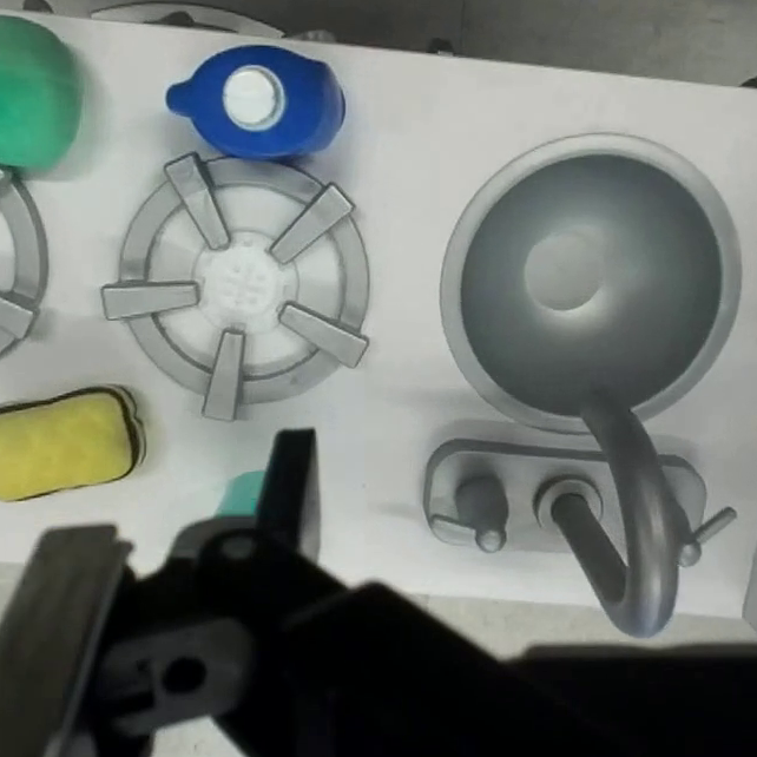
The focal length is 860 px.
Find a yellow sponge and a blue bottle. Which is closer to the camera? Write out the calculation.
Yellow sponge: at (54, 445), depth ≈ 46.3 cm
Blue bottle: at (308, 103), depth ≈ 39.0 cm
Depths: 39.0 < 46.3
Answer: blue bottle
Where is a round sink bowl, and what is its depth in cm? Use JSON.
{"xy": [662, 262], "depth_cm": 46.9}
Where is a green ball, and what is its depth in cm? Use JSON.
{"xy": [6, 92], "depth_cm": 41.4}
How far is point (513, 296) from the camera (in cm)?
47.8
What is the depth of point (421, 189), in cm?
45.9
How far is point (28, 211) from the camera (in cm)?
45.7
